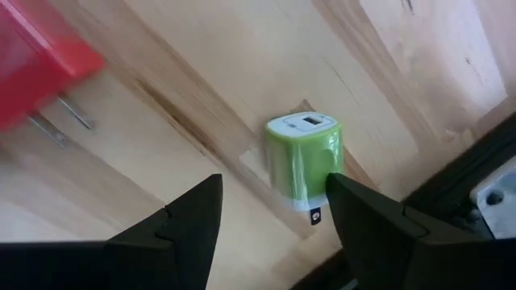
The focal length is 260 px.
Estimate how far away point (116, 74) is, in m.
0.107
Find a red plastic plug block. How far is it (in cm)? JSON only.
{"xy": [40, 72], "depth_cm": 7.7}
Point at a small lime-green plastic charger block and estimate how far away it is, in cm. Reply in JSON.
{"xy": [305, 164], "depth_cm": 10.8}
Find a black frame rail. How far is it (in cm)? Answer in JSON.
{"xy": [472, 174], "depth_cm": 14.6}
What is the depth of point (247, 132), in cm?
12.8
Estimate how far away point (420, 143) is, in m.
0.148
